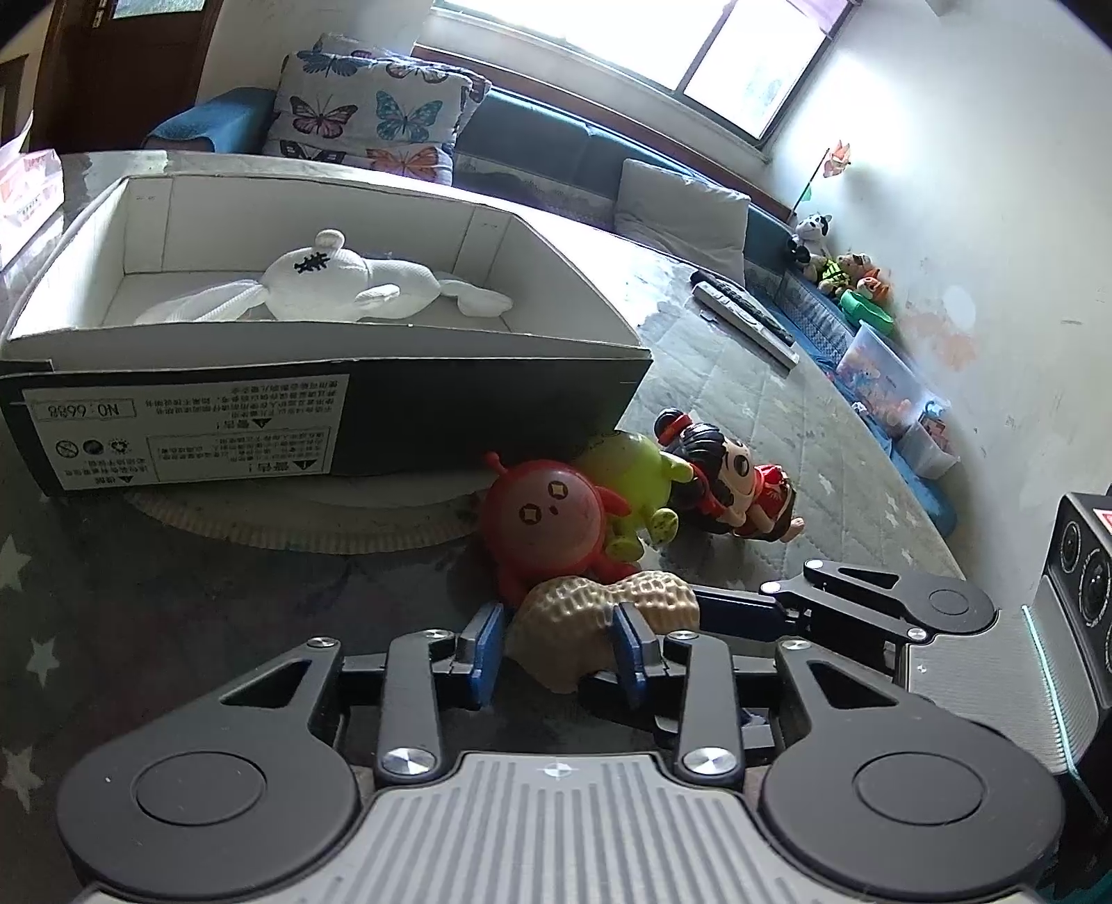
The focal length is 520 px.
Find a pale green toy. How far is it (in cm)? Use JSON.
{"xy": [623, 462], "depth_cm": 21.9}
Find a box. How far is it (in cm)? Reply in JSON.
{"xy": [140, 393], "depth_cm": 11.6}
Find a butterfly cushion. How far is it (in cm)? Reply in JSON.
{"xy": [391, 114], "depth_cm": 114.9}
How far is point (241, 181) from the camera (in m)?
0.22
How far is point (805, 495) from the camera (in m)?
0.37
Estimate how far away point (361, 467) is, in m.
0.20
